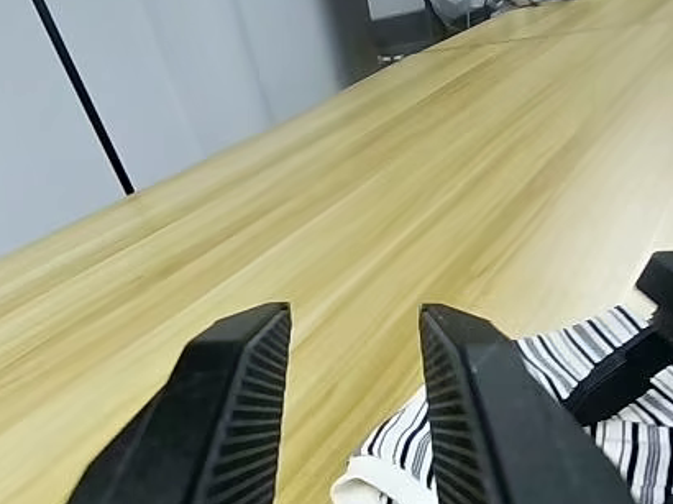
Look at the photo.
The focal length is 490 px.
Estimate the distance between the camera and the surface at (237, 334). Measure in metres.
0.078 m
Find which of the surface at (91, 442) and the surface at (445, 63) lies farther from the camera.
the surface at (445, 63)
Distance between the surface at (91, 442) and the surface at (345, 104) please
Measure in metres.
0.943 m
Say the depth of the surface at (233, 455). Measure in metres.
0.063 m
The surface at (345, 104) is how far from the camera, in metres?
1.153 m
What's the camera's distance to the surface at (38, 478), in metres?
0.340 m
In this picture, how far from the camera is the surface at (526, 192), in metres?
0.533 m
